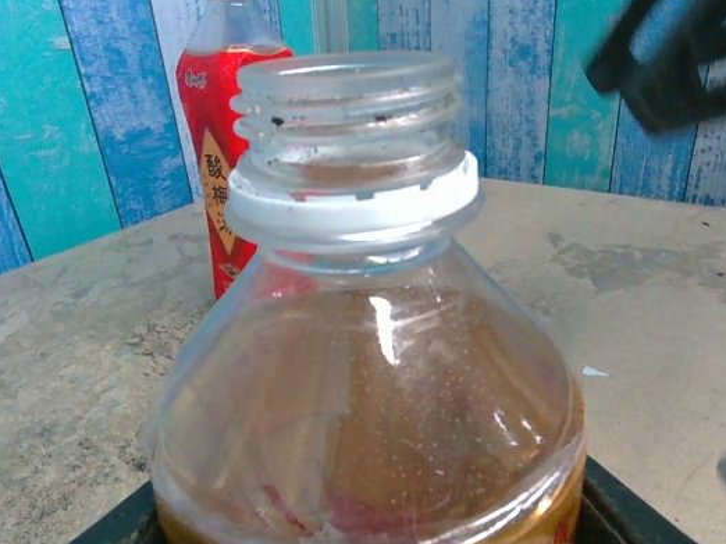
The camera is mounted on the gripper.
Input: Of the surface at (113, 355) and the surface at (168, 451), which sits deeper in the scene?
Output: the surface at (113, 355)
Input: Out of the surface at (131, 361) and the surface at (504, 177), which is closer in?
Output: the surface at (131, 361)
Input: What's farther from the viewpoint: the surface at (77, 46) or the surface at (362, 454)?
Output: the surface at (77, 46)
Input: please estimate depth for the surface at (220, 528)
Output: 60 mm
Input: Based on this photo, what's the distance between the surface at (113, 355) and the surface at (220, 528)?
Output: 322 mm
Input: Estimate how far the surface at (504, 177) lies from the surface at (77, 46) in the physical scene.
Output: 507 mm
